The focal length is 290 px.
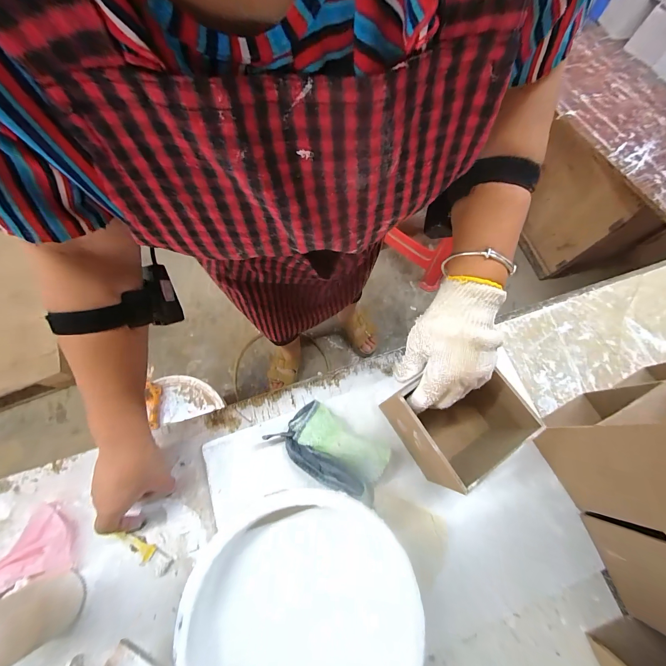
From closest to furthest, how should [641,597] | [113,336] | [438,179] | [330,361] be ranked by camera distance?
[438,179] → [113,336] → [641,597] → [330,361]

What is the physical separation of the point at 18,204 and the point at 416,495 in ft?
1.510

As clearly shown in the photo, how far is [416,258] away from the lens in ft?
3.796

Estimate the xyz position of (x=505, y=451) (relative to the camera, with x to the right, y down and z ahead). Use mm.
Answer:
(180, 124, 308)

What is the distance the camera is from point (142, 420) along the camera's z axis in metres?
0.308

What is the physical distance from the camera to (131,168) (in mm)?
163

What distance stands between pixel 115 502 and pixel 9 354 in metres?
1.114

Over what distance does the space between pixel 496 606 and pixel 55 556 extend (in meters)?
0.521

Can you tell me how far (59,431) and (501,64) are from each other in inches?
57.19

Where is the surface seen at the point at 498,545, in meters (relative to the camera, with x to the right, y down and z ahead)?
(0.208, 0.267, 0.371)

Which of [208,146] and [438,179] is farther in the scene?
[438,179]

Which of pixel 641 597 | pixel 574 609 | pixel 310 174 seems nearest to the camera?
pixel 310 174

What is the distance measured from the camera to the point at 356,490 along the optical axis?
336 mm

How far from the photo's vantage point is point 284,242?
0.232m

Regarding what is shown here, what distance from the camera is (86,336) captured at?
10.46 inches

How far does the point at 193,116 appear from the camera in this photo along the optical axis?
0.141 m

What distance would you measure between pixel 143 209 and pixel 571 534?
56.1 centimetres

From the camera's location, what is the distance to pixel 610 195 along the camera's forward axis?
0.955m

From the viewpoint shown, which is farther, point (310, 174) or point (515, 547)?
point (515, 547)

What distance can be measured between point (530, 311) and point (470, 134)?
39.0 centimetres

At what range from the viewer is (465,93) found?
169 mm

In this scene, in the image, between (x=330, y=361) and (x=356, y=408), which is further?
(x=330, y=361)

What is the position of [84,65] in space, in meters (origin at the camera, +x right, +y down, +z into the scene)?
(-0.103, -0.111, 0.122)
